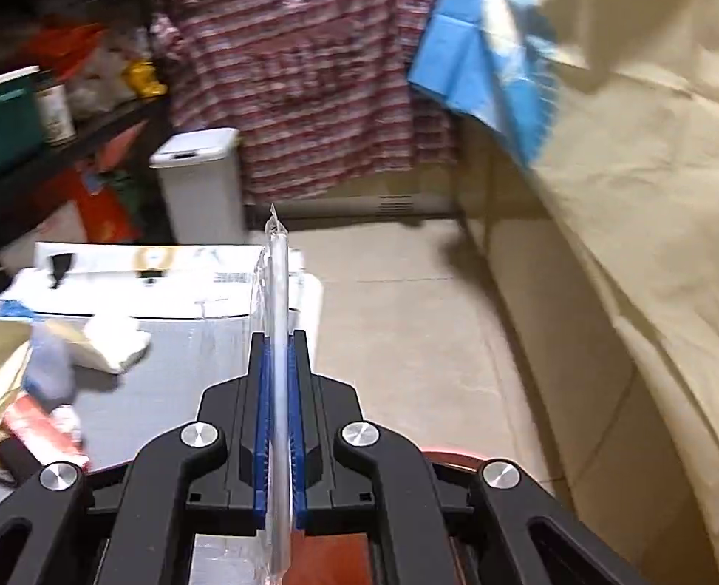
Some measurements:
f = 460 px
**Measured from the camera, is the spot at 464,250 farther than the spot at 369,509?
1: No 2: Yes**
2: Yes

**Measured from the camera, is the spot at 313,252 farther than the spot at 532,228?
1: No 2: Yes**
2: Yes

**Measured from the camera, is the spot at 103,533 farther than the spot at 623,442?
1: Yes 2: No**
2: No

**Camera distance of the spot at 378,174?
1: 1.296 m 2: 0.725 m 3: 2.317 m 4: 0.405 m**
1: 1.296 m

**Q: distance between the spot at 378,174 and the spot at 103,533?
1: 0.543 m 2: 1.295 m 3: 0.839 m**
2: 1.295 m

